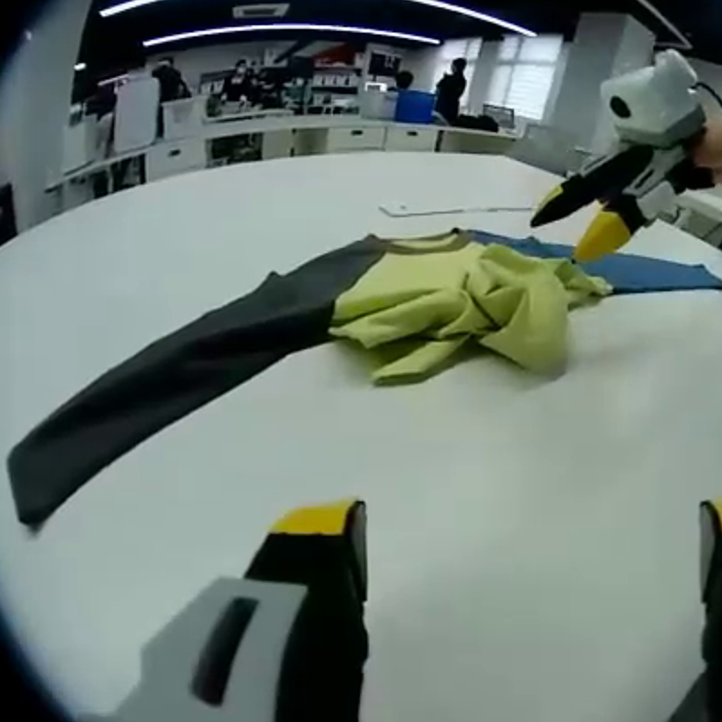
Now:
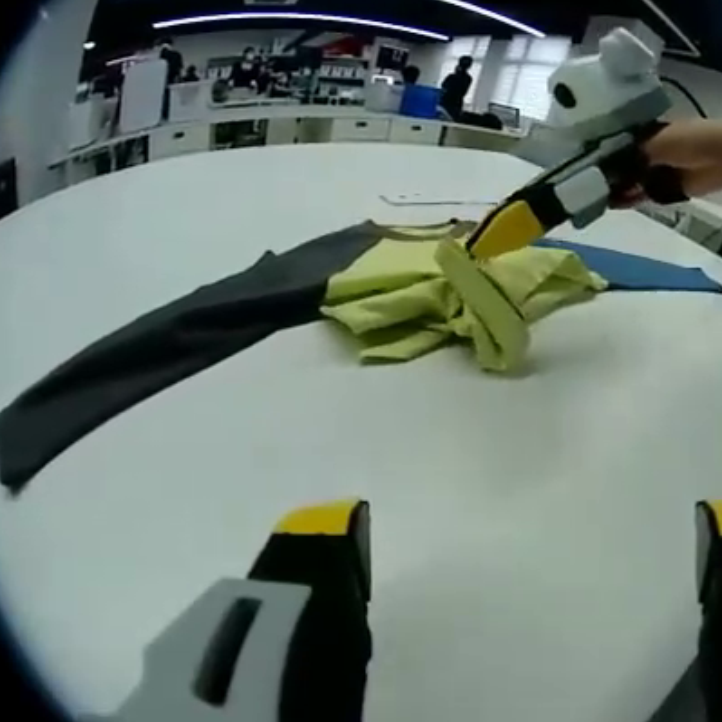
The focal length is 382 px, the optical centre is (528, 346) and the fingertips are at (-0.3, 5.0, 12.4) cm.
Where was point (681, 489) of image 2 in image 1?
[691, 488]
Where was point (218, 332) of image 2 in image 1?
[227, 358]
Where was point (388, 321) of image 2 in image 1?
[399, 333]
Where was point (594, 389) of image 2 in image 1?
[606, 393]
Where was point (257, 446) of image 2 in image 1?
[275, 471]
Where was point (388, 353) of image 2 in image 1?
[401, 369]
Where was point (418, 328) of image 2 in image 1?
[430, 339]
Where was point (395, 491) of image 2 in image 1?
[402, 503]
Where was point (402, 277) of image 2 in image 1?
[409, 292]
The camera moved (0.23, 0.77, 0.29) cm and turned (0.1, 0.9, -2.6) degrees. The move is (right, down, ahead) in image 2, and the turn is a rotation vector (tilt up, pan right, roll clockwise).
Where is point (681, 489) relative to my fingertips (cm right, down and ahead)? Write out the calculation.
In image 1: (691, 488)
Lens distortion: too large to triangulate
Estimated depth ≈ 21.4 cm
Right of the camera ≈ 9.6 cm
Down from the camera ≈ 8.9 cm
Offset = (right, down, depth) - fingertips = (9.6, 8.9, 21.4) - (-0.3, 5.0, 12.4) = (9.9, 3.9, 9.0) cm
If I closed now, would that point be between the fingertips? no
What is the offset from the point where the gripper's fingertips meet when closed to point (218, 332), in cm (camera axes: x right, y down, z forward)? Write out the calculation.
In image 1: (227, 358)
Lens distortion: too large to triangulate
Estimated depth ≈ 19.7 cm
Right of the camera ≈ -21.3 cm
Down from the camera ≈ -1.0 cm
Offset = (right, down, depth) - fingertips = (-21.3, -1.0, 19.7) - (-0.3, 5.0, 12.4) = (-21.0, -6.0, 7.3) cm
If I closed now, would that point be between the fingertips? no
